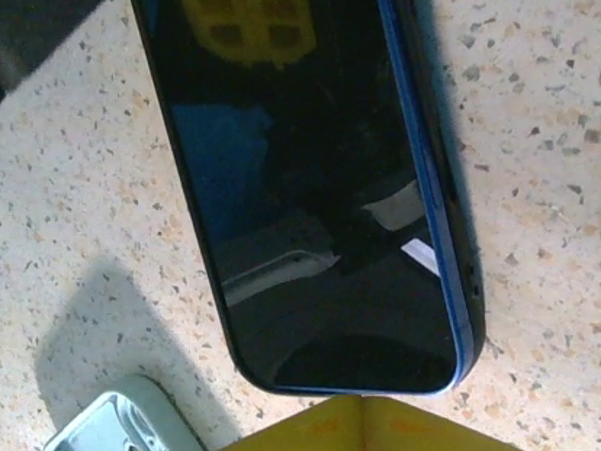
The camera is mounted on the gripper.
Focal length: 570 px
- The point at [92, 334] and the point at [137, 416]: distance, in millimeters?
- 37 mm
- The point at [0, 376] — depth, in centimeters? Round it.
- 25 cm
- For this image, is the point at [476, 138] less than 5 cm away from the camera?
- No
